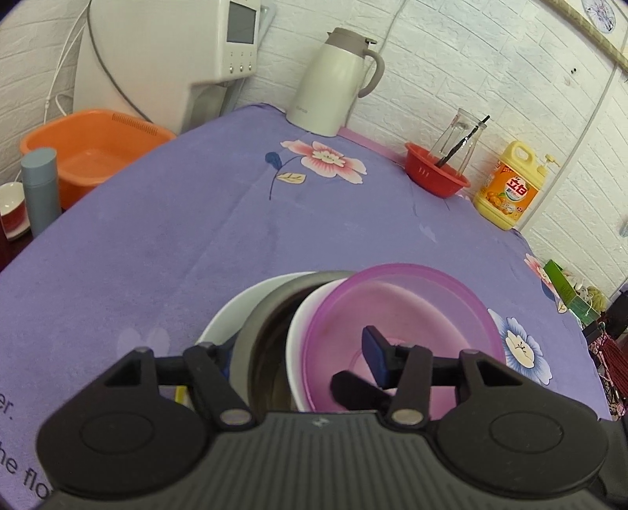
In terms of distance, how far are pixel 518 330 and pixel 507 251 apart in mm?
288

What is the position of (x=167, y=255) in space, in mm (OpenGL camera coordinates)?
(-123, 3, -208)

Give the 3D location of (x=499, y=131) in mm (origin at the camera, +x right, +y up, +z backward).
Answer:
(487, 359, -652)

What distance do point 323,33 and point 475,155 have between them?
524 millimetres

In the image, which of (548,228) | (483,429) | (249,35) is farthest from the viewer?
(548,228)

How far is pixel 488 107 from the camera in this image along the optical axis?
0.620m

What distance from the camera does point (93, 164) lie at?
48.2cm

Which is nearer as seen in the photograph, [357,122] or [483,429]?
[483,429]

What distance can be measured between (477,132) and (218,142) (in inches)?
21.11

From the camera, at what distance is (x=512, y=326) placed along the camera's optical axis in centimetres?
34.5

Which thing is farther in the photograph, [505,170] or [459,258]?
[505,170]

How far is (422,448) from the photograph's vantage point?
0.158ft

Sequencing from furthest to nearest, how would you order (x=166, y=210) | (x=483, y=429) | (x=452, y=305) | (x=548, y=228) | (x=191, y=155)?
1. (x=548, y=228)
2. (x=191, y=155)
3. (x=166, y=210)
4. (x=452, y=305)
5. (x=483, y=429)

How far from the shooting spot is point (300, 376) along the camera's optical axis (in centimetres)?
11.2

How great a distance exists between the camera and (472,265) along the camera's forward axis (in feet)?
1.397

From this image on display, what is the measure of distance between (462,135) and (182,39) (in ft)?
2.039

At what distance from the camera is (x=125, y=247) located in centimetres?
19.4

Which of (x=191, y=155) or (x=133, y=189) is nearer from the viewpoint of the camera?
(x=133, y=189)

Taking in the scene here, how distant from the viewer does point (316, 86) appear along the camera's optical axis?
1.793 ft

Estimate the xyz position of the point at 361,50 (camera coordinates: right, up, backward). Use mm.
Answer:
(80, 449, -506)

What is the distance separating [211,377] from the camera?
7.5cm

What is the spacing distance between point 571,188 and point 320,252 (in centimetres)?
94.4

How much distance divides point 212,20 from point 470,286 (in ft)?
2.089
